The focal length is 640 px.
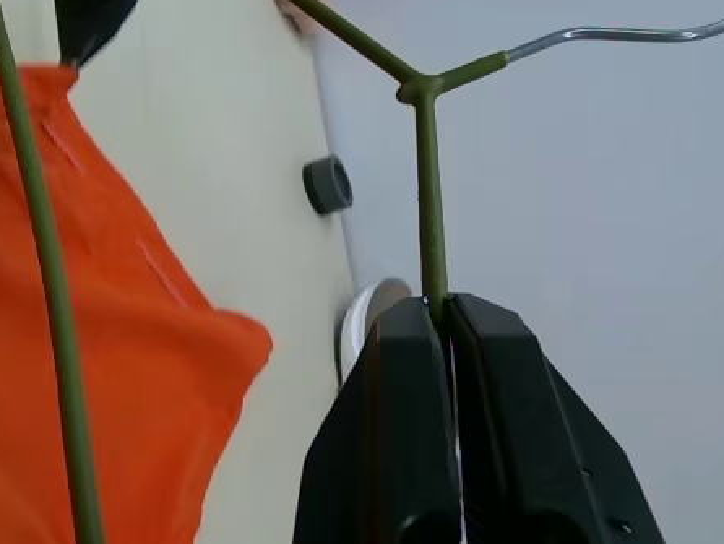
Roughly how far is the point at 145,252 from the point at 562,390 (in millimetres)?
328

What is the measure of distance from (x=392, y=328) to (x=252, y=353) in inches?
13.65

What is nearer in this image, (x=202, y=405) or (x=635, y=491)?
(x=635, y=491)

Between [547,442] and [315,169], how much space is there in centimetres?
63.5

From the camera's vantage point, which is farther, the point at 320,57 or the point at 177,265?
the point at 320,57

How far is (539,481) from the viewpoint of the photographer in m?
0.06

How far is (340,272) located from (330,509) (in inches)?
25.24

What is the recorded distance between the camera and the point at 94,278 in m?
0.32

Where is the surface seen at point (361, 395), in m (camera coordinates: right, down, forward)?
(0.000, 0.014, 0.073)

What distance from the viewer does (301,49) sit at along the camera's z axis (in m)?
0.81

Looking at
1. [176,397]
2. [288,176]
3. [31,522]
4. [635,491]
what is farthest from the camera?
[288,176]

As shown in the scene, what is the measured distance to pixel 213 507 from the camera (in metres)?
0.38

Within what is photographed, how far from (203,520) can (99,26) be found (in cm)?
26.3

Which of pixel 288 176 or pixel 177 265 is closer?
pixel 177 265

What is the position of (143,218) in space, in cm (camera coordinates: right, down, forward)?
(-12.7, -3.1, 37.3)

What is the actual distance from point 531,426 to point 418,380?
1.3 centimetres

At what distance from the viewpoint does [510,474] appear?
62mm

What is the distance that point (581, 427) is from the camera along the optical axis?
2.71 inches

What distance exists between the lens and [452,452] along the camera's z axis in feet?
0.21

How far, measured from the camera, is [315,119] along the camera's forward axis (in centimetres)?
78.2

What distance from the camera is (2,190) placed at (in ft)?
0.88

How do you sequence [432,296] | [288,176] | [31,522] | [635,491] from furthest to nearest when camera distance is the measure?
[288,176], [31,522], [432,296], [635,491]

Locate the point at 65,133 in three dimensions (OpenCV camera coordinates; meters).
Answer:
(-0.156, -0.073, 0.335)
